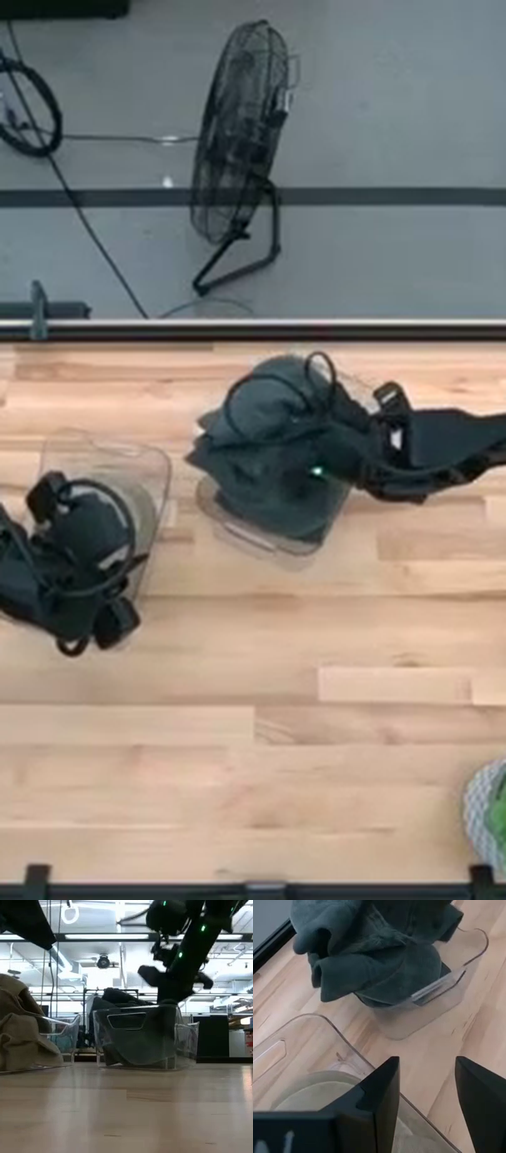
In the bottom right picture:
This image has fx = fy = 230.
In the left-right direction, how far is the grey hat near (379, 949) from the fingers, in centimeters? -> 4.2 cm to the left.
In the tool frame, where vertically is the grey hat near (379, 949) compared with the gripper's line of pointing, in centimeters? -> 5.2 cm up.
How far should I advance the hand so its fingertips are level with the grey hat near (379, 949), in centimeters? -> Roughly 16.4 cm.
